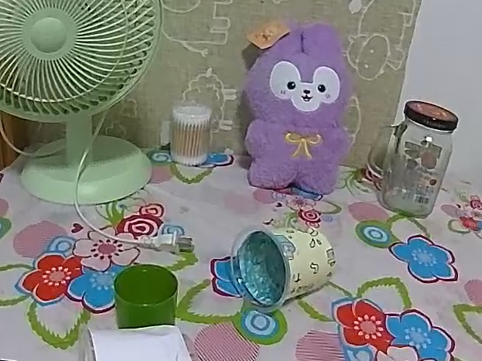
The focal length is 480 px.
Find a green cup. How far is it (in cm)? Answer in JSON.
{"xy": [145, 297], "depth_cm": 38.9}
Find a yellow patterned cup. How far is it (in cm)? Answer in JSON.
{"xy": [282, 266], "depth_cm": 42.0}
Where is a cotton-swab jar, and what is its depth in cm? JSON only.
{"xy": [192, 134], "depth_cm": 64.2}
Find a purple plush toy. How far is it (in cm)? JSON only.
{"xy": [295, 108], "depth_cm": 57.9}
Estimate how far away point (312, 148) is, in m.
0.59
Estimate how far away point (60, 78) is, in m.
0.43
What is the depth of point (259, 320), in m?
0.42
